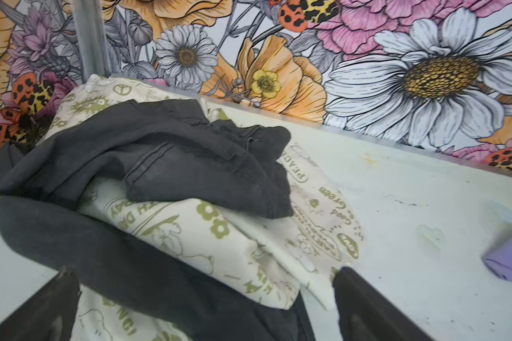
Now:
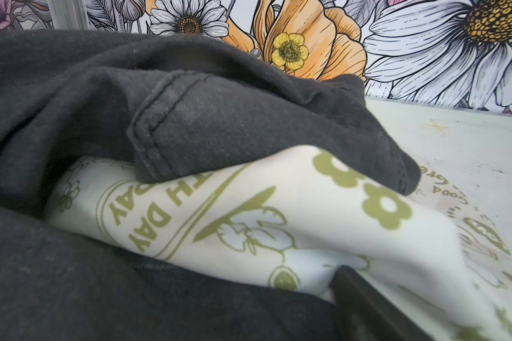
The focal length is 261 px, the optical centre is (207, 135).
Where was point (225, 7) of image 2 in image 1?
[216, 45]
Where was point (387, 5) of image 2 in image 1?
[342, 60]
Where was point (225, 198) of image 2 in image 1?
[158, 216]
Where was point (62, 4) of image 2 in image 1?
[86, 28]
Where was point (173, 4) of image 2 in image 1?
[174, 37]
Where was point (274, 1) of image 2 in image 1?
[254, 46]
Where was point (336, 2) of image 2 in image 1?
[303, 53]
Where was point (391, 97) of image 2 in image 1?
[346, 128]
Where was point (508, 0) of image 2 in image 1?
[435, 69]
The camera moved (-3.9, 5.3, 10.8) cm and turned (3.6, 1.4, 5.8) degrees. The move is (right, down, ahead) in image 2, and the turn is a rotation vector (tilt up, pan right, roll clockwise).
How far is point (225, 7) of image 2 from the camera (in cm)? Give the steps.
Same point in image 1: (216, 45)
Lens distortion: small, but non-square pixels can throw off triangulation
Depth ≈ 40.3 cm
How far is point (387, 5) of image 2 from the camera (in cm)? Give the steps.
Same point in image 1: (342, 60)
Lens distortion: small, but non-square pixels can throw off triangulation
Depth ≈ 37.0 cm
